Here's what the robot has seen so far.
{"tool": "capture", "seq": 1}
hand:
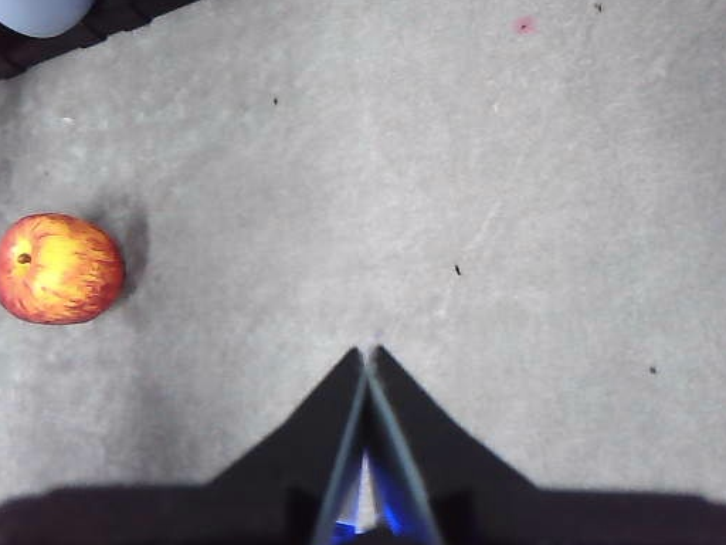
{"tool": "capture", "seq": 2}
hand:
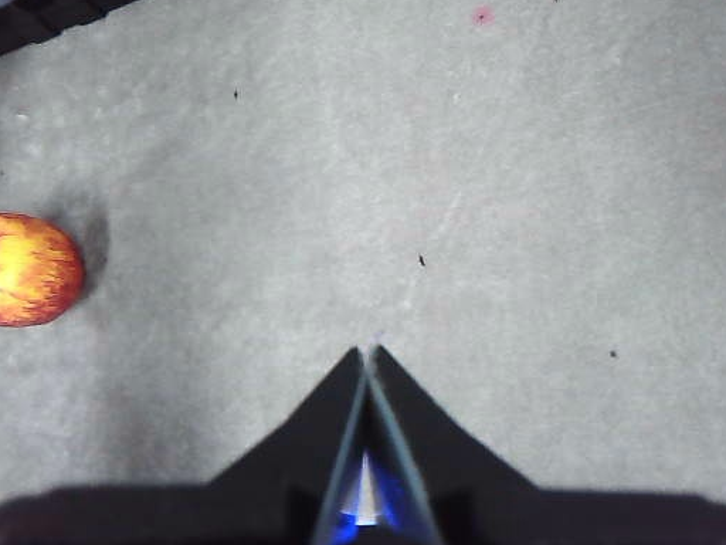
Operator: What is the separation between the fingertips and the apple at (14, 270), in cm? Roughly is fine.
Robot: Approx. 33 cm.
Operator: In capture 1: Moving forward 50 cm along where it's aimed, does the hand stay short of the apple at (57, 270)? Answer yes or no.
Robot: No.
